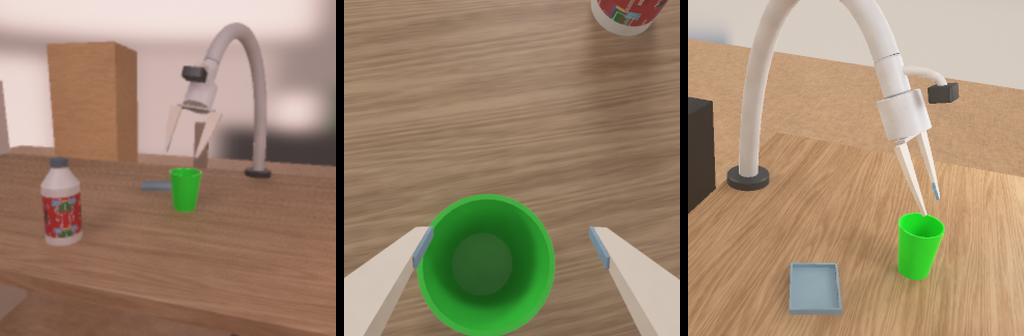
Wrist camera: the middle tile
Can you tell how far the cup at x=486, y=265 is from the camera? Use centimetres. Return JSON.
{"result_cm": 28.0}
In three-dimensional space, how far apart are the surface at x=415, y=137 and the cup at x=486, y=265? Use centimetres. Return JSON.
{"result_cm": 12.1}
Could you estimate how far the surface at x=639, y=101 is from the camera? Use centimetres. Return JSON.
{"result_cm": 33.7}
